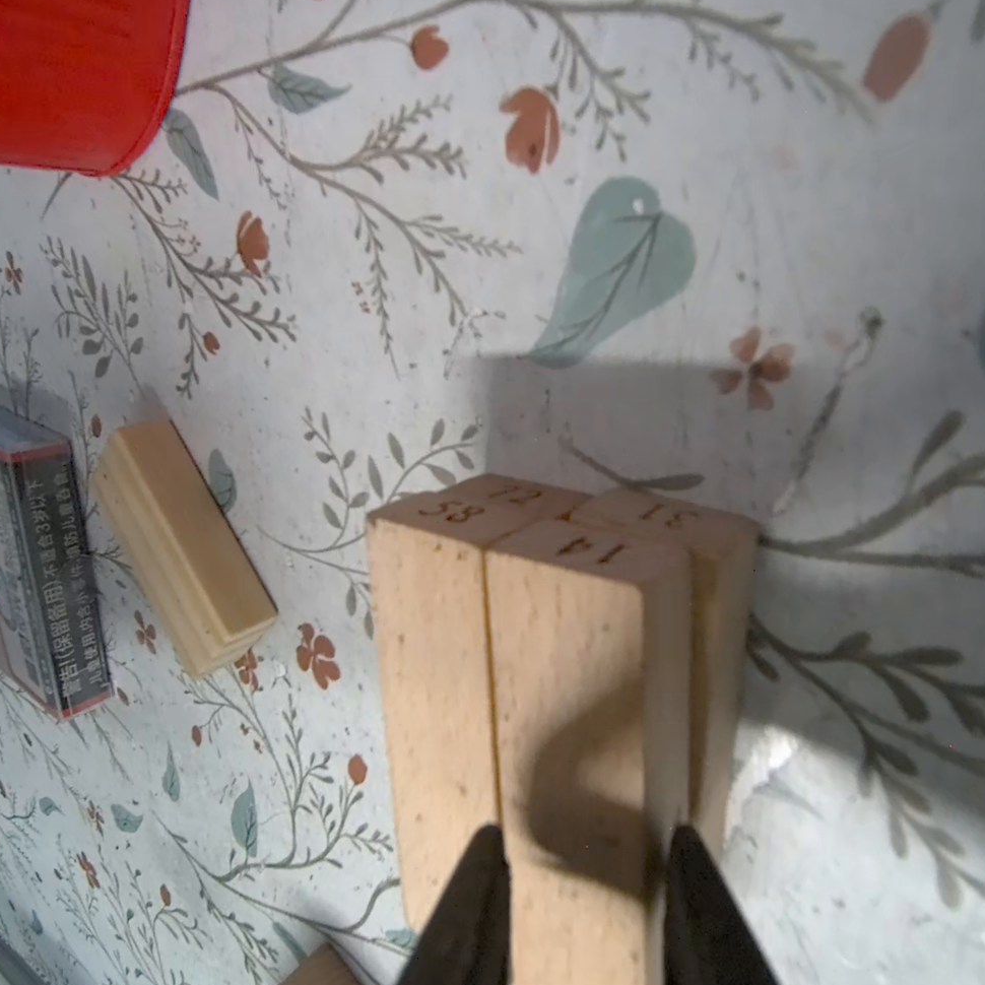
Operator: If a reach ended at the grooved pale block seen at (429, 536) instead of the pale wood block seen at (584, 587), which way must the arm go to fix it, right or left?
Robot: Right.
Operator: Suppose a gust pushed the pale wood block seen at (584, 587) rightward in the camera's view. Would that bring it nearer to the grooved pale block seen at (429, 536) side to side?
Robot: No.
